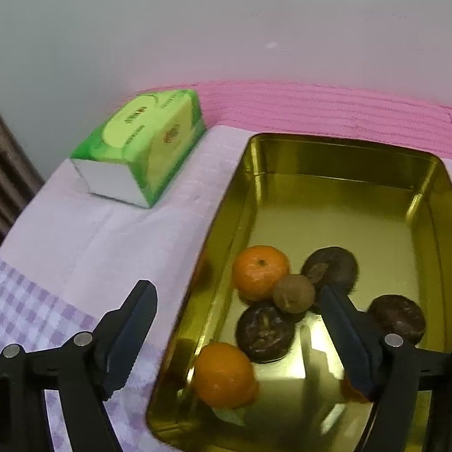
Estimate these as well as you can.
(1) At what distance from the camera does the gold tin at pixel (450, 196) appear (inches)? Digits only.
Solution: 6
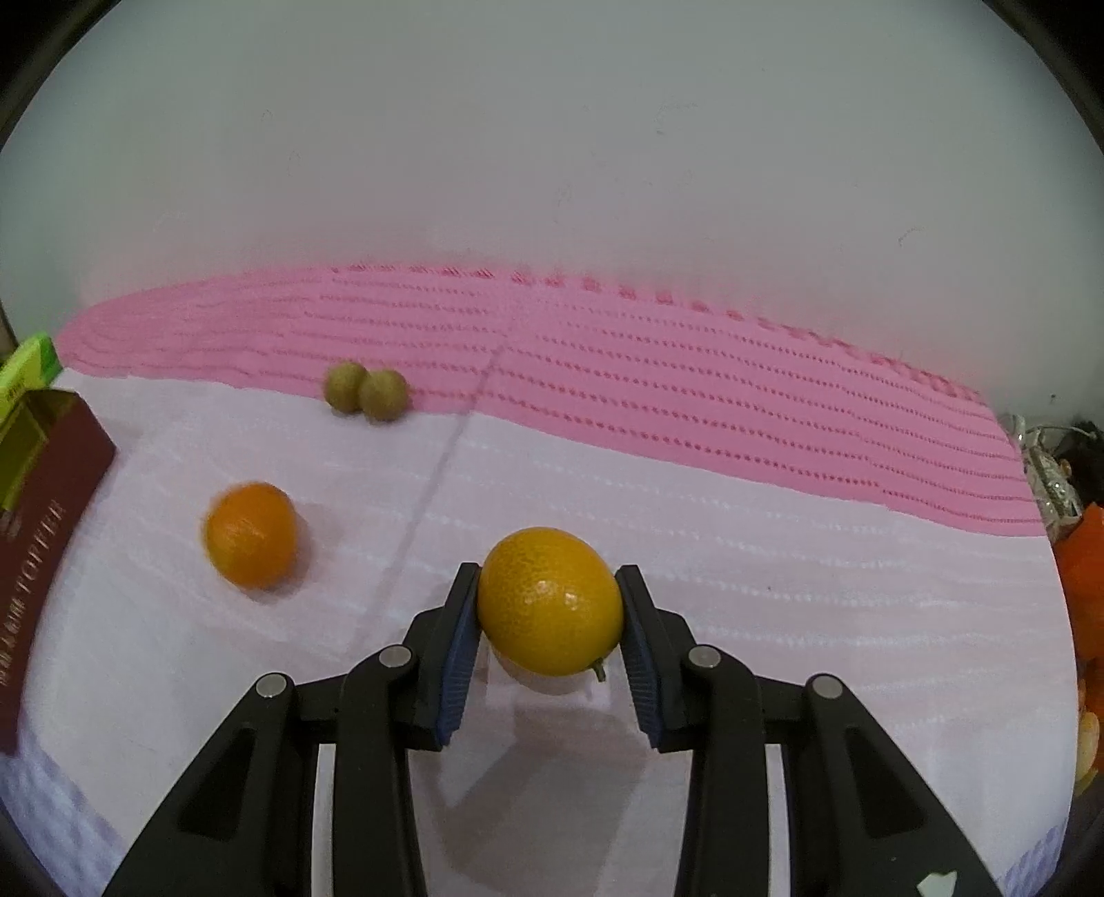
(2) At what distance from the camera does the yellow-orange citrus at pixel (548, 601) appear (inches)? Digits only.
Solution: 4
